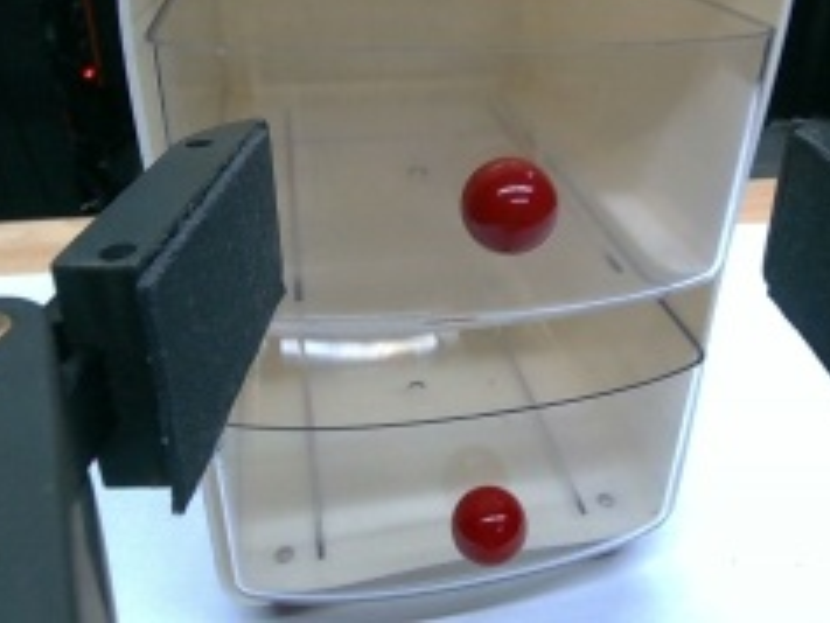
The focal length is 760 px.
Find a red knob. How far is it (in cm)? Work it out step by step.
Location: (513, 204)
Edge pixels: (460, 206), (558, 206)
Apparent span = 558 - 460 = 98 px
Actual span ~ 1.7 cm
Depth = focal length * actual span / apparent span = 760 * 1.7 / 98 = 13.2 cm
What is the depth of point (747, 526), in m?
0.24
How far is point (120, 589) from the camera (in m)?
0.21
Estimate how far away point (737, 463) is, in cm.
26.9
